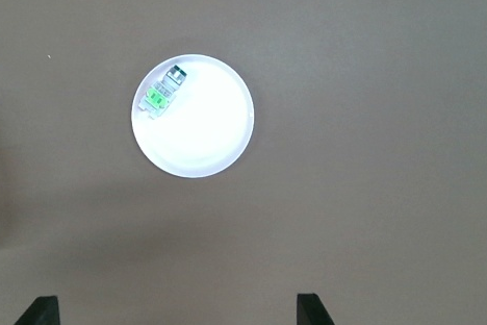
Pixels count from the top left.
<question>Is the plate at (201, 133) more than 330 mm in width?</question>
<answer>no</answer>
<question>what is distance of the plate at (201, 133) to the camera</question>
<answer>It's about 622 mm away.</answer>
